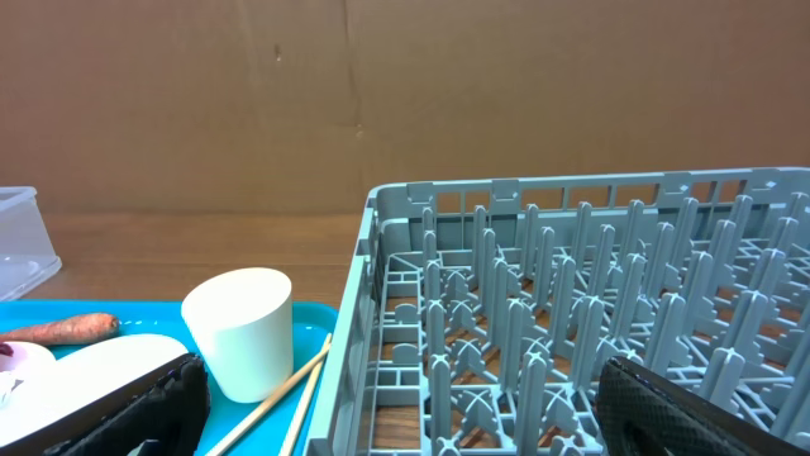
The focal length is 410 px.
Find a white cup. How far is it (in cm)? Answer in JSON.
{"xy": [237, 308], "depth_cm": 29.1}
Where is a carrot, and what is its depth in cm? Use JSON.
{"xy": [89, 328], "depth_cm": 37.8}
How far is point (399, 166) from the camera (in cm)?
60.9
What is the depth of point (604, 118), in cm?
54.2
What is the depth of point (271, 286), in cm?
31.4
